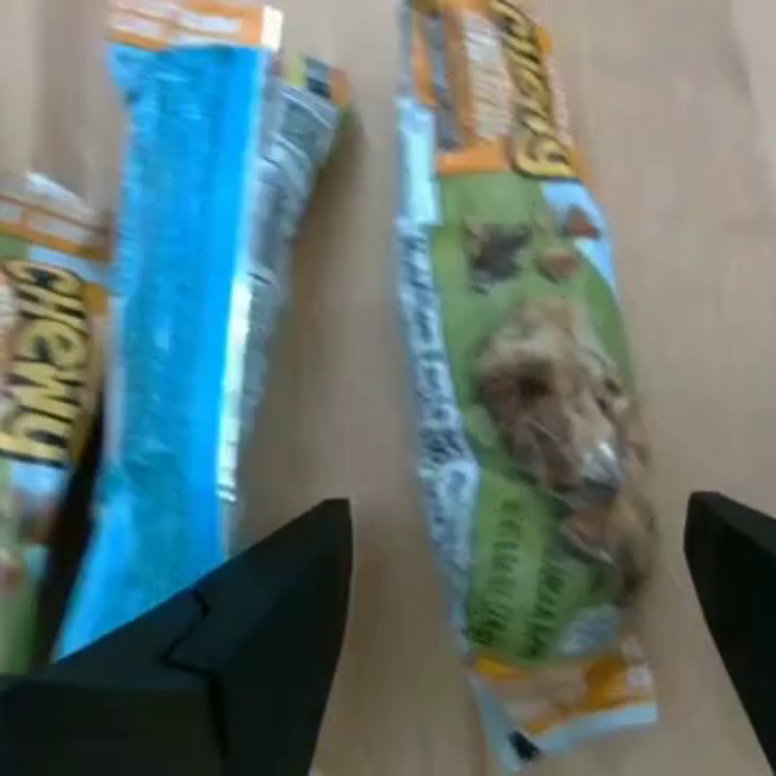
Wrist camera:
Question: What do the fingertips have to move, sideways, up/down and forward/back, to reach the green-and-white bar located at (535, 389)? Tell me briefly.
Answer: Roughly 0.1 inches right, 1.0 inches up and 0.4 inches back.

